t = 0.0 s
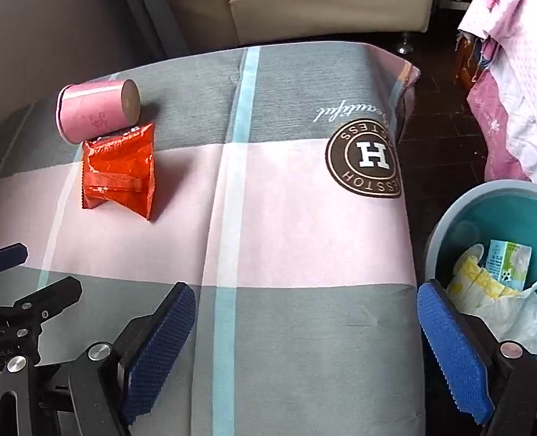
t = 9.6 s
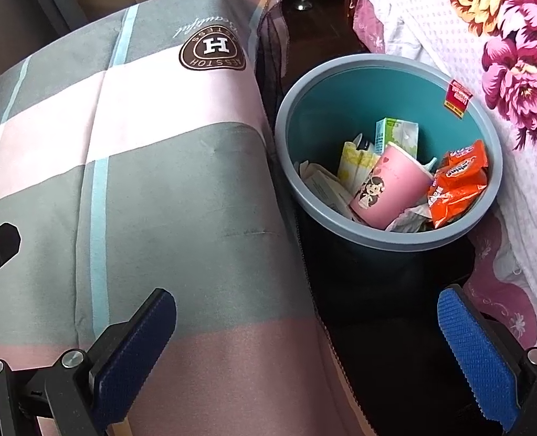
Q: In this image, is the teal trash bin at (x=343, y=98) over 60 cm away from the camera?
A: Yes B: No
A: B: No
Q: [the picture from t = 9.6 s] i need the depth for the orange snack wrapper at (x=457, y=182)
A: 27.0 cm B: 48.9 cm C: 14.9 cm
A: A: 27.0 cm
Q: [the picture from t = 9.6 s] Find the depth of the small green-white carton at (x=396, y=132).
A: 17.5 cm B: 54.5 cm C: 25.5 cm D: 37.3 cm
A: D: 37.3 cm
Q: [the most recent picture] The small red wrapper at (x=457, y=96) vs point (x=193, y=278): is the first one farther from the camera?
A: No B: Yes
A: B: Yes
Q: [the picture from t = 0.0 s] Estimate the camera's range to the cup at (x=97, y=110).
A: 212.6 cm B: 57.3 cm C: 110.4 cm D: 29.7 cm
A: D: 29.7 cm
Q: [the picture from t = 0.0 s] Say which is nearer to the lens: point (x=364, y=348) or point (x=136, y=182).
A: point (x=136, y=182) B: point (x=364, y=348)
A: B: point (x=364, y=348)
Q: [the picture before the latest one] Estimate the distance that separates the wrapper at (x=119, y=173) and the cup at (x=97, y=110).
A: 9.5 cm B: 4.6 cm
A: A: 9.5 cm
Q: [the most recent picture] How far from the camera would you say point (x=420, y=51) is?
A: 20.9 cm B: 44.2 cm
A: B: 44.2 cm
